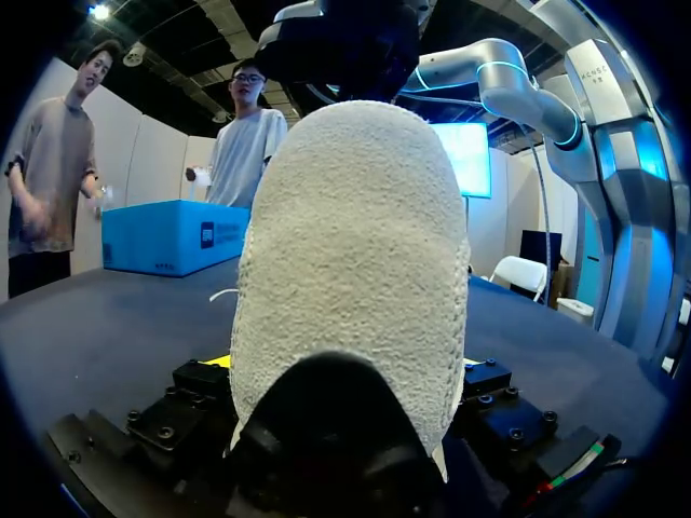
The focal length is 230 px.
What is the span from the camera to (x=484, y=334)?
20.3 cm

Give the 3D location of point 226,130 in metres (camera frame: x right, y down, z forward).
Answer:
(-0.590, -0.675, 0.892)

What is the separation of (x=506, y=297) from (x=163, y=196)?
2601 millimetres

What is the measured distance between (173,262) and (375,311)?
42.7cm

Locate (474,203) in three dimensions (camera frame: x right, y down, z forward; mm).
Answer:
(1323, -615, 1978)

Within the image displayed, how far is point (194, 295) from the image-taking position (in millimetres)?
267

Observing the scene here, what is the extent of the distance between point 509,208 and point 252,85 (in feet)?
8.524

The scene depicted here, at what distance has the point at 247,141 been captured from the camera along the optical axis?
0.882 metres

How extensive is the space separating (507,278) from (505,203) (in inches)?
57.68

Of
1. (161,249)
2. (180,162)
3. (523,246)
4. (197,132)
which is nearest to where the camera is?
(161,249)

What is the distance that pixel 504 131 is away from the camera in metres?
2.778

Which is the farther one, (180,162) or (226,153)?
(180,162)

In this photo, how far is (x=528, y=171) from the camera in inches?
76.92

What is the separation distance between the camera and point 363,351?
0.045 meters

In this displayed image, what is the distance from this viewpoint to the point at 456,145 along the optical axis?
4.975 ft

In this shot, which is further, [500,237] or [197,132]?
[197,132]

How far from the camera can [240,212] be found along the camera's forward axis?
23.82 inches

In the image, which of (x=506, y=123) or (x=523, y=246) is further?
(x=506, y=123)

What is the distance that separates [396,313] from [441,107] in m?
4.506

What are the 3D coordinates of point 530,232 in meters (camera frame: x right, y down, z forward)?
(2.070, -0.351, 1.880)

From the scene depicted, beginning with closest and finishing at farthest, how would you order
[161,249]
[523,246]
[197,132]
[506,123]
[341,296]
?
[341,296] → [161,249] → [523,246] → [506,123] → [197,132]

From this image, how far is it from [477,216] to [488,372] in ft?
7.883

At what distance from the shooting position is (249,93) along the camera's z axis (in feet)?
2.613
